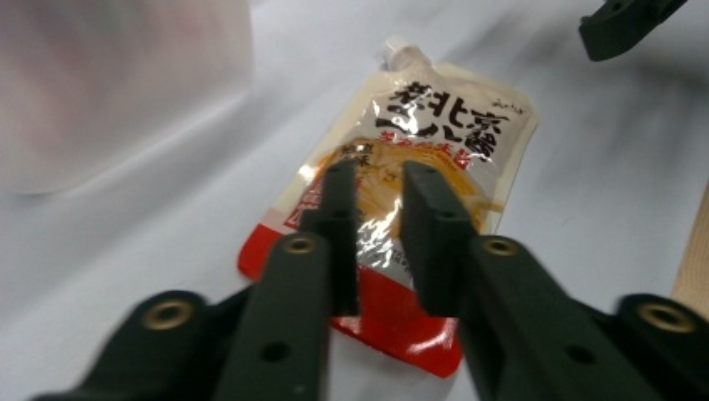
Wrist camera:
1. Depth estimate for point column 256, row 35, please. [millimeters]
237 millimeters
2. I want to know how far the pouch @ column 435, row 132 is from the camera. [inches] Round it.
7 inches
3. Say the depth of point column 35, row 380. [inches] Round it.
5 inches
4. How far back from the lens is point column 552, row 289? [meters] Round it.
0.06 meters
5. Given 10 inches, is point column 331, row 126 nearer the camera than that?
yes
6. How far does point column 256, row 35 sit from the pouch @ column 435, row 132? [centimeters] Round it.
14 centimeters
